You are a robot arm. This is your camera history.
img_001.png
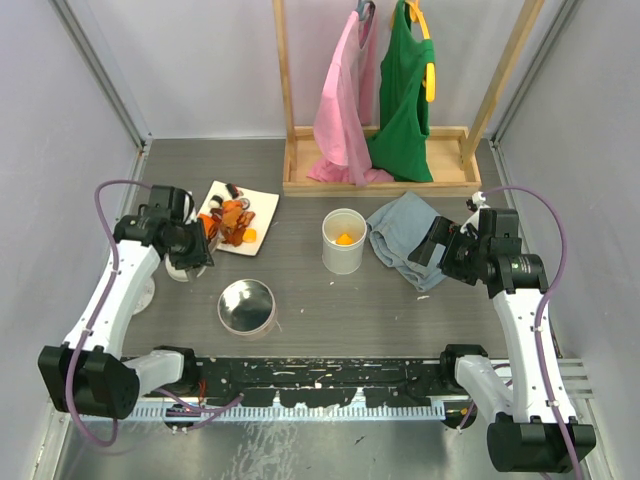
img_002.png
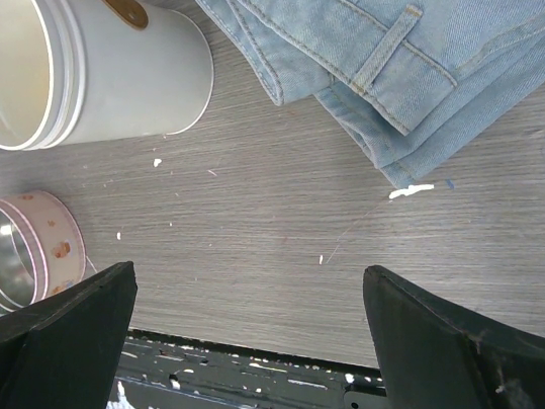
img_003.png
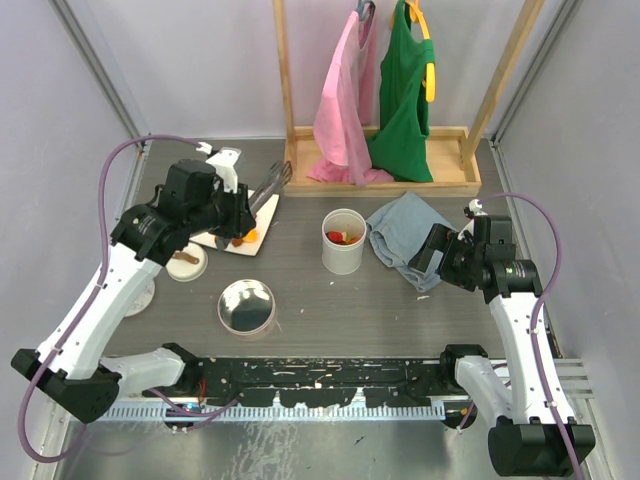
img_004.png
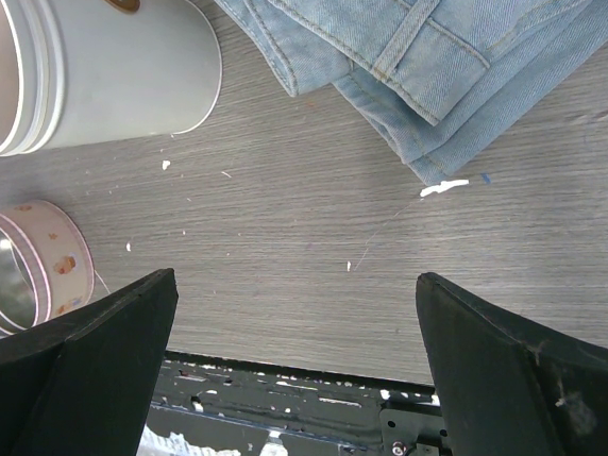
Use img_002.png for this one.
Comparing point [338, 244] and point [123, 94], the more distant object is point [338, 244].
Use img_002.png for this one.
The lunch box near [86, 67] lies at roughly 0.226 m from the camera.
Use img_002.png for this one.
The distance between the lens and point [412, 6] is 0.249 m.
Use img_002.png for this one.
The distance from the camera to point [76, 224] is 0.462 m.
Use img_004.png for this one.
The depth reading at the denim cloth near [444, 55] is 0.221 m.
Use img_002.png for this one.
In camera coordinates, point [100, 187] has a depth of 0.430 m.
